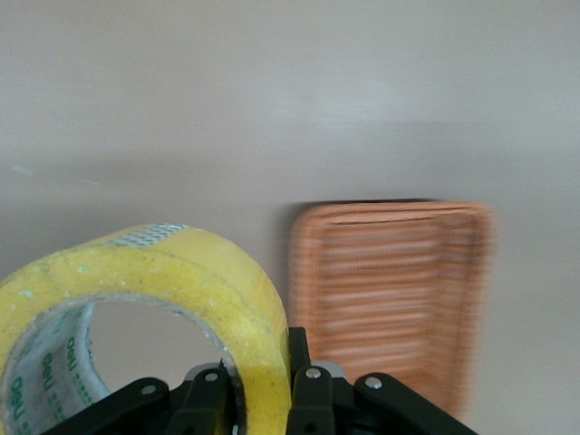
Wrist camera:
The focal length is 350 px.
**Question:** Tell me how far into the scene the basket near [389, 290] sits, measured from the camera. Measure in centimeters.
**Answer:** 48.9

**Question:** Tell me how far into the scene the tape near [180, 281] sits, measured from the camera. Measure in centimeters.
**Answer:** 10.3

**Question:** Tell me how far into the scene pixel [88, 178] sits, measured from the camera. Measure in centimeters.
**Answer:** 39.0

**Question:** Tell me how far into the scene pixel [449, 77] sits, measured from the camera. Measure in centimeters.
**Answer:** 43.5

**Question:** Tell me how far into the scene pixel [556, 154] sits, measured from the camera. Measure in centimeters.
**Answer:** 48.7

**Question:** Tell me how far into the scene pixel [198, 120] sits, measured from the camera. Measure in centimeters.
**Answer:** 39.6

